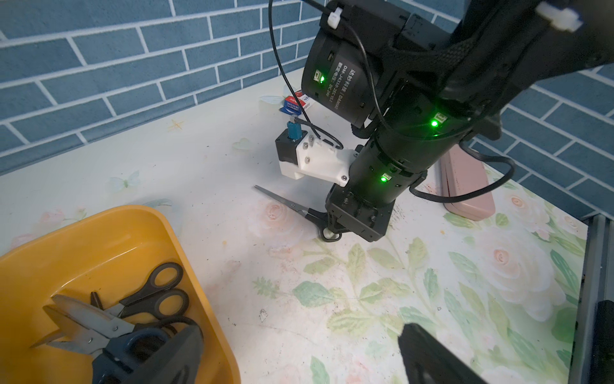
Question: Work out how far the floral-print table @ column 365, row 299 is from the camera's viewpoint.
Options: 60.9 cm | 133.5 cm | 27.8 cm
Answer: 27.8 cm

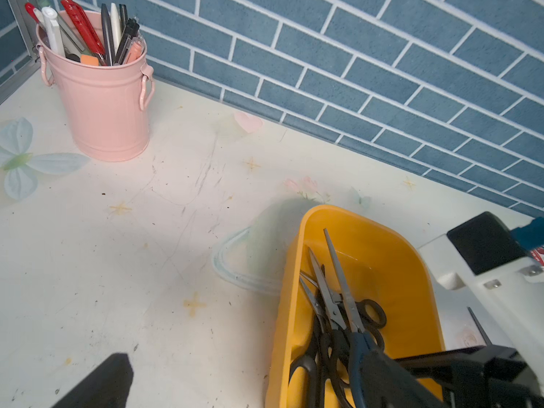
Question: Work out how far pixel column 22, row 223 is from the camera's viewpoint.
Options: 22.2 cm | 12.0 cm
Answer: 22.2 cm

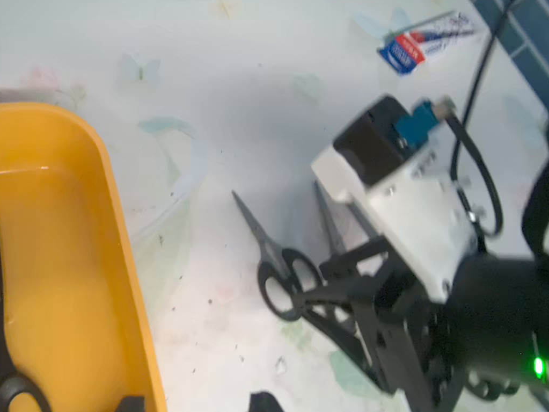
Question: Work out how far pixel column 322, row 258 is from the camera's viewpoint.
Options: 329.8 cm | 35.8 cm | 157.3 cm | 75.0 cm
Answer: 35.8 cm

